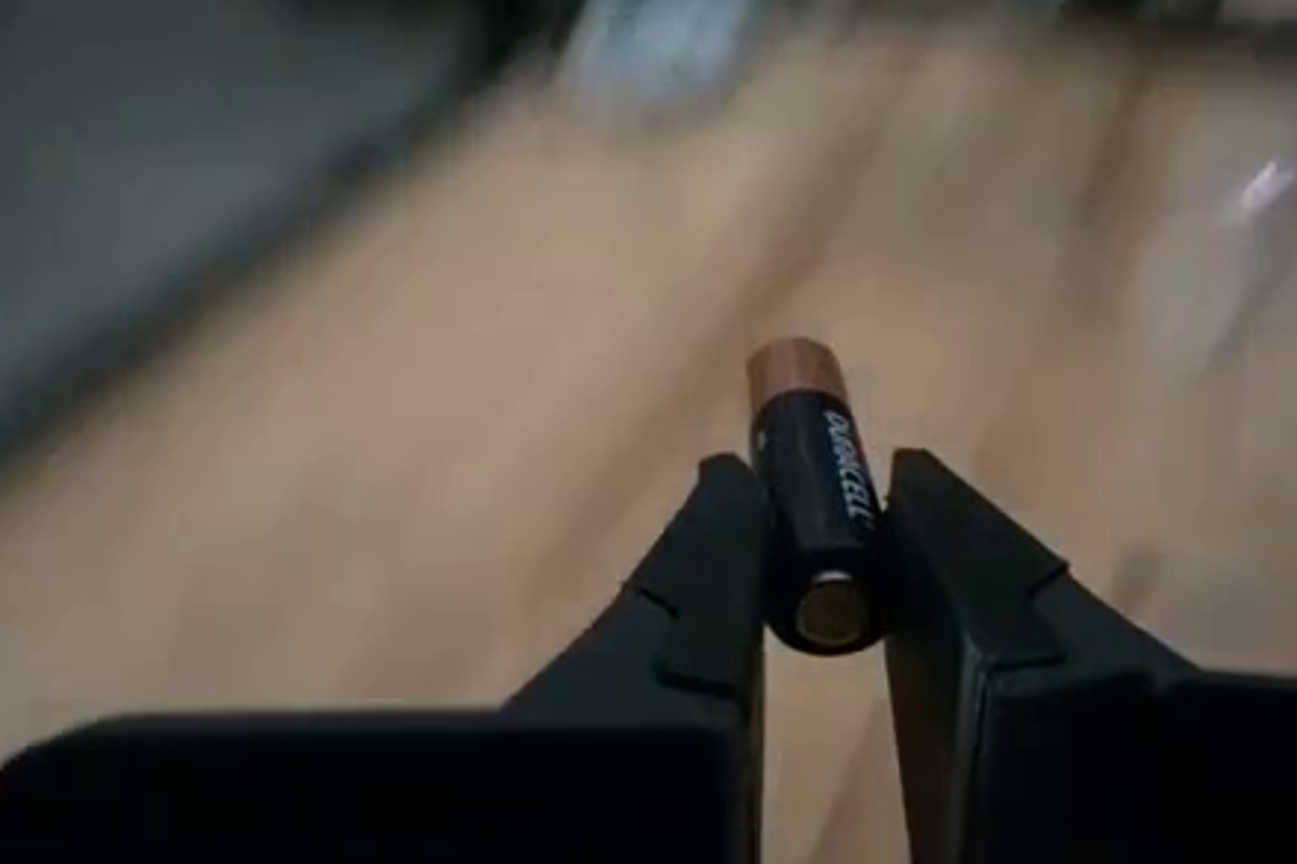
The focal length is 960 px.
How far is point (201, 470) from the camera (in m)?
0.43
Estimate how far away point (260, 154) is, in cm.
249.5
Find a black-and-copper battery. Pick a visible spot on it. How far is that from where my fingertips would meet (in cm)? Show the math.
Where the fingertips would meet: pixel (782, 508), depth ≈ 11.0 cm
Black-and-copper battery: pixel (809, 440), depth ≈ 10.5 cm
Forward = object depth − fingertip depth = 10.5 − 11.0 = -0.5 cm
Right of the fingertips ≈ 0.3 cm
Down from the fingertips ≈ -0.8 cm
Straight-line distance = √(forward² + right² + down²) = √((-0.5)² + 0.3² + (-0.8)²) = 1.0 cm
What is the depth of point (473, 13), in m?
2.85
